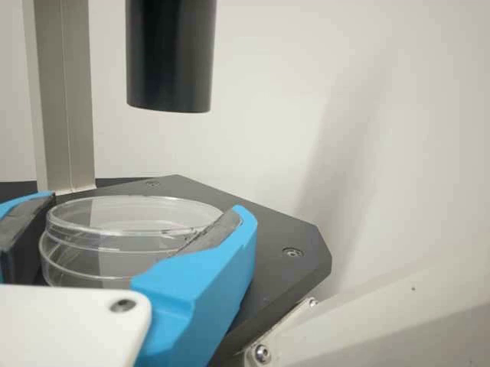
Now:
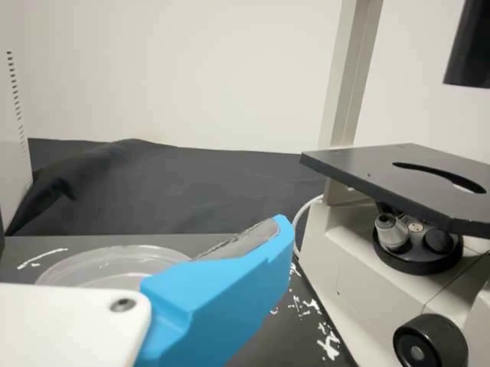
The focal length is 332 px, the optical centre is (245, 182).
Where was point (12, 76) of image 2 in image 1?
out of view
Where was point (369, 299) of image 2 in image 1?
out of view
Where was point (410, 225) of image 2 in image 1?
hidden
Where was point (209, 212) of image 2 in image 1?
out of view
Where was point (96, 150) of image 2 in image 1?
out of view
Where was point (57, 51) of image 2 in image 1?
out of view
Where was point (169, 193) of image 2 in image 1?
out of view
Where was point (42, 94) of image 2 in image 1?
out of view
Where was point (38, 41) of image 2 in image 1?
out of view
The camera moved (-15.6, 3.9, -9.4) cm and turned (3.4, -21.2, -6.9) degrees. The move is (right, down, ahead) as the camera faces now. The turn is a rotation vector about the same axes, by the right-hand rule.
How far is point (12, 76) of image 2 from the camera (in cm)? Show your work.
Match in image 1: out of view, so can't triangulate
Estimated depth ≈ 53.7 cm
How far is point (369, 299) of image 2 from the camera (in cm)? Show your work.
Match in image 1: out of view, so can't triangulate
Estimated depth ≈ 32.5 cm
